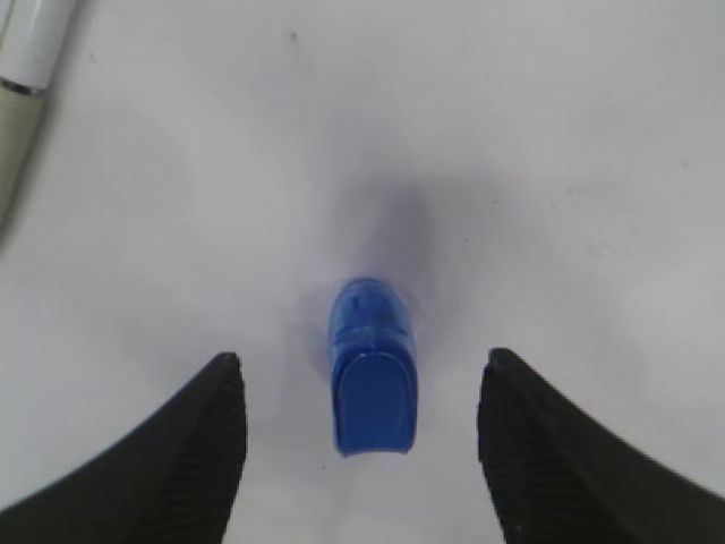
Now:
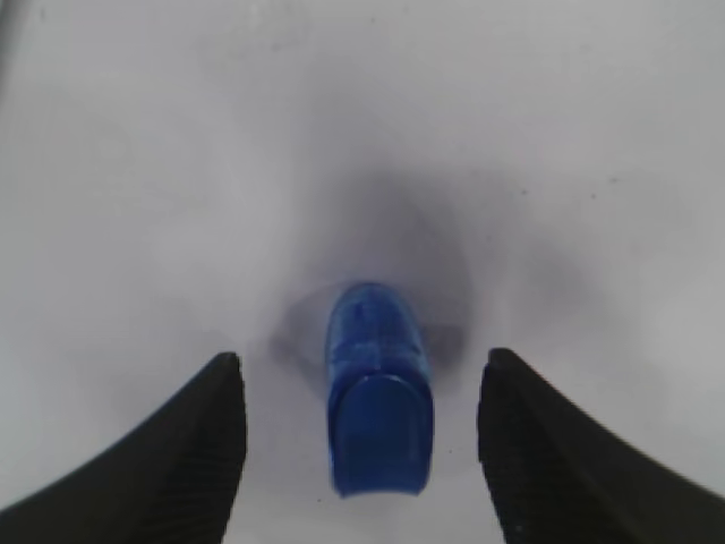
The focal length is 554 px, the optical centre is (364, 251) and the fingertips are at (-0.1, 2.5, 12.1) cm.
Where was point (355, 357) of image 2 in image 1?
[353, 339]
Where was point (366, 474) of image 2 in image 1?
[364, 435]
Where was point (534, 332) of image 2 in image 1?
[510, 318]
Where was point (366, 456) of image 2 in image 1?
[363, 419]
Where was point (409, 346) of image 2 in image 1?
[398, 329]
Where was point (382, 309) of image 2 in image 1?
[375, 301]
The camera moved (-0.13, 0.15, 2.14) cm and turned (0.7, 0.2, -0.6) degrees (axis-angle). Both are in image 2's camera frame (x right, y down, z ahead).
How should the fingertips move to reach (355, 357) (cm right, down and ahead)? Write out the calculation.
Same point in image 1: (353, 339)
Lens distortion: small
With the camera's turn undone = (353, 339) rotated by (-0.7, -0.2, 0.6) degrees = (350, 346)
Disparity in y = 346 - 357 = -11 px
Pixels from centre = 346 - 251 = 95 px
Depth = (focal length * move down - pixels from centre * move ahead) / disparity = (554 * 0.15 - 95 * 2.14) / (-11) = (83.1 - 203.3) / (-11) = -120.2 / (-11) = 10.9 cm
Right of the camera = (x - centre x) * depth / focal length = (355 - 364) * 10.9 / 554 = -0.2 cm
Down from the camera = (y - centre y) * depth / focal length = (357 - 251) * 10.9 / 554 = 2.1 cm
Offset = (right, down, depth) - fingertips = (-0.2, 2.1, 10.9) - (-0.1, 2.5, 12.1) = (-0.1, -0.4, -1.2) cm
Would closing now pinch that exact spot? yes
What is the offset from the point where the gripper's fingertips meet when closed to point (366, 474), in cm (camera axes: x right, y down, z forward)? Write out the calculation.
Same point in image 1: (364, 435)
Lens distortion: small
With the camera's turn undone = (364, 435) rotated by (-0.7, -0.2, 0.6) degrees = (360, 443)
Disparity in y = 443 - 474 = -31 px
Pixels from centre = 443 - 251 = 192 px
Depth = (focal length * move down - pixels from centre * move ahead) / disparity = (554 * 0.15 - 192 * 2.14) / (-31) = (83.1 - 410.88) / (-31) = -327.78 / (-31) = 10.6 cm
Right of the camera = (x - centre x) * depth / focal length = (366 - 364) * 10.6 / 554 = 0.0 cm
Down from the camera = (y - centre y) * depth / focal length = (474 - 251) * 10.6 / 554 = 4.3 cm
Offset = (right, down, depth) - fingertips = (0.0, 4.3, 10.6) - (-0.1, 2.5, 12.1) = (0.1, 1.8, -1.5) cm
Would closing now pinch that exact spot? yes
